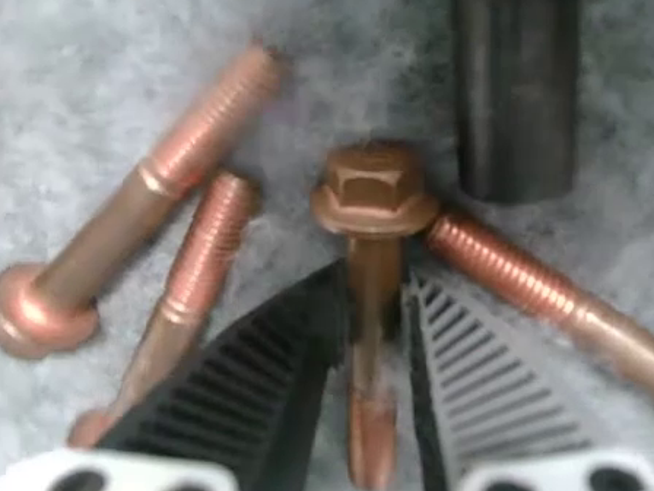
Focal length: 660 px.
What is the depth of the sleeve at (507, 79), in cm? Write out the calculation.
True span: about 1.7 cm
Edges: (454, 79), (577, 79)
Apparent span = 577 - 454 = 123 px
Distance = focal length * true span / apparent span = 660 * 1.7 / 123 = 9.1 cm
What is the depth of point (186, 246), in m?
0.116
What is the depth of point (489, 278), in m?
0.108
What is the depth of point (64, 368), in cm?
13.7
